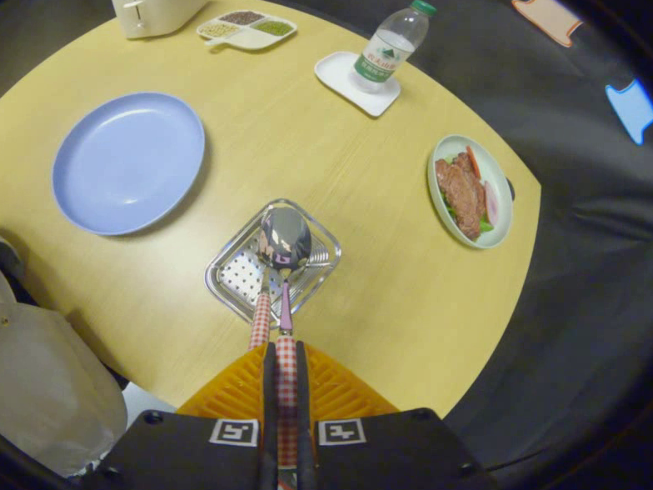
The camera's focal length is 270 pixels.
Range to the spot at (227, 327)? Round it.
0.28 meters
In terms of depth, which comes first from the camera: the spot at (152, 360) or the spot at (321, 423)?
The spot at (321, 423)
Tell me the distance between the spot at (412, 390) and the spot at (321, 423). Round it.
0.36 meters
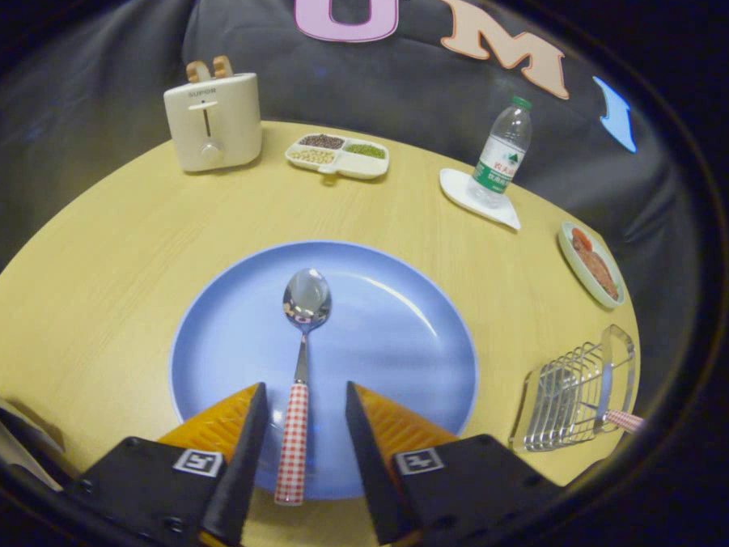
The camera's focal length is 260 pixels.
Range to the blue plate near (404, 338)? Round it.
0.20 meters
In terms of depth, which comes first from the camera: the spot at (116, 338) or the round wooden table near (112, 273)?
The spot at (116, 338)
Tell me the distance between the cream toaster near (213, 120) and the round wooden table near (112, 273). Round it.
0.26 meters
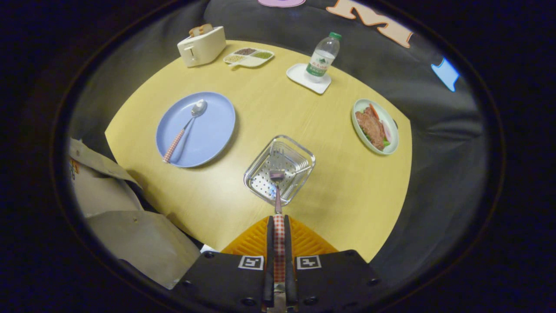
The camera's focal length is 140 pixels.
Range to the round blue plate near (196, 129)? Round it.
0.29 meters
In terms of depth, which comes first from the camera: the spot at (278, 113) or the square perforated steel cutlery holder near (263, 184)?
The square perforated steel cutlery holder near (263, 184)
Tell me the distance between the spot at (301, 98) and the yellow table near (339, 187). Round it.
0.29 meters
